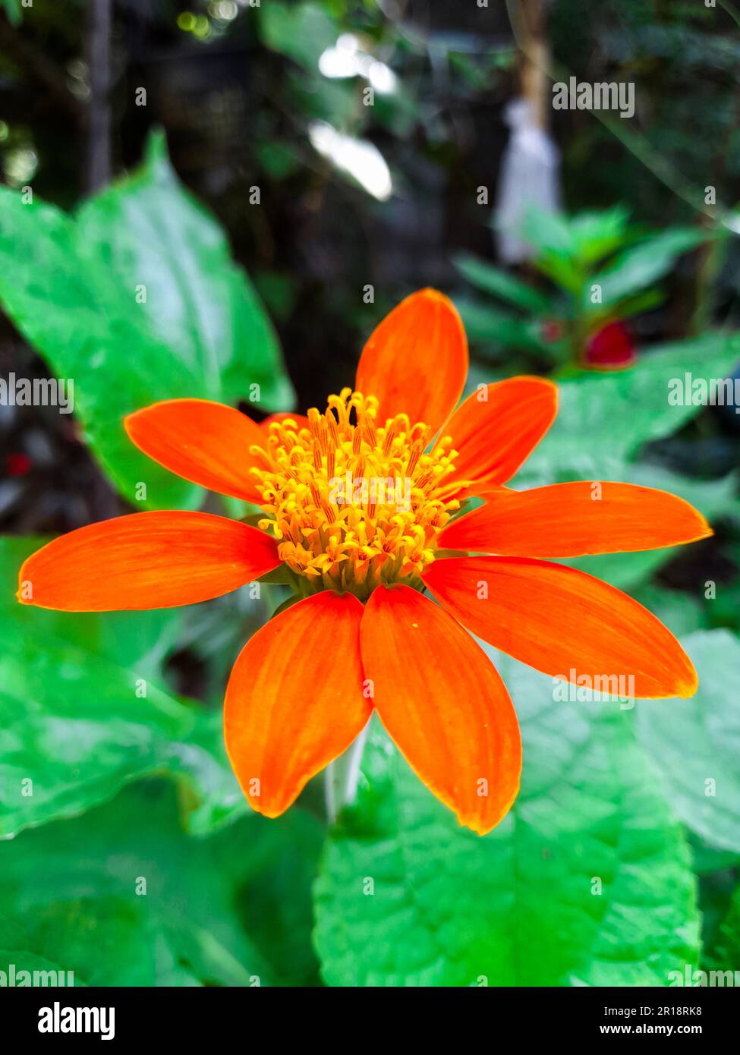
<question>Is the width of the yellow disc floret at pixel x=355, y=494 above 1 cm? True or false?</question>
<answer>true</answer>
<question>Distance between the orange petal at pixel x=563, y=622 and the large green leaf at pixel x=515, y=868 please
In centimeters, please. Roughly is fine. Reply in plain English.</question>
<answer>3 cm</answer>
